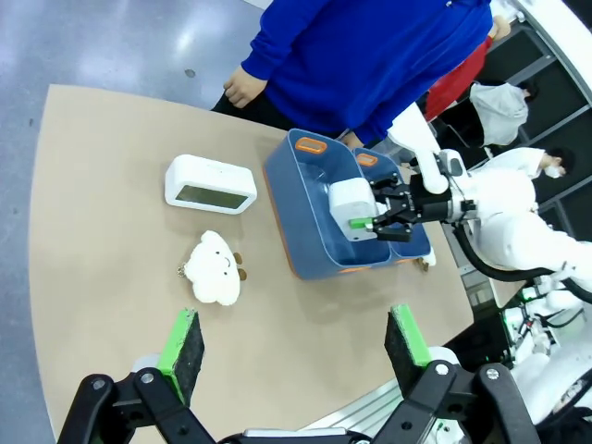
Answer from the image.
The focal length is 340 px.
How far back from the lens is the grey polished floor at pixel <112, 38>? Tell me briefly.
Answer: 160 cm, roughly.
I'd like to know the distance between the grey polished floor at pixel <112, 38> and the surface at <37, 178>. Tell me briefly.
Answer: approx 182 cm
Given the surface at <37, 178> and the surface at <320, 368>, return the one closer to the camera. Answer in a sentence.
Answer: The surface at <37, 178> is in front.
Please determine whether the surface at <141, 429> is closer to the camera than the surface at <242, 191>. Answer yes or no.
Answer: Yes
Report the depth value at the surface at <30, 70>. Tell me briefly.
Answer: Maybe 118 cm.
